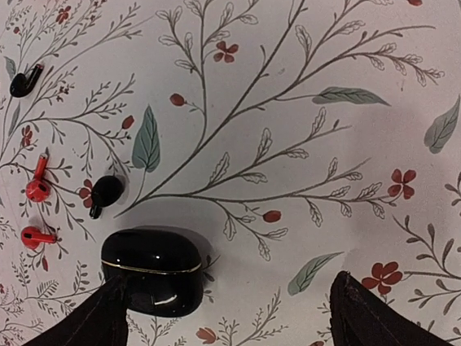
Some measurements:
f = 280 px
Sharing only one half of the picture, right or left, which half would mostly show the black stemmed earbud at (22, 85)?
Left
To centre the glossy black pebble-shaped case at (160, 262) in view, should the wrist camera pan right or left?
Left
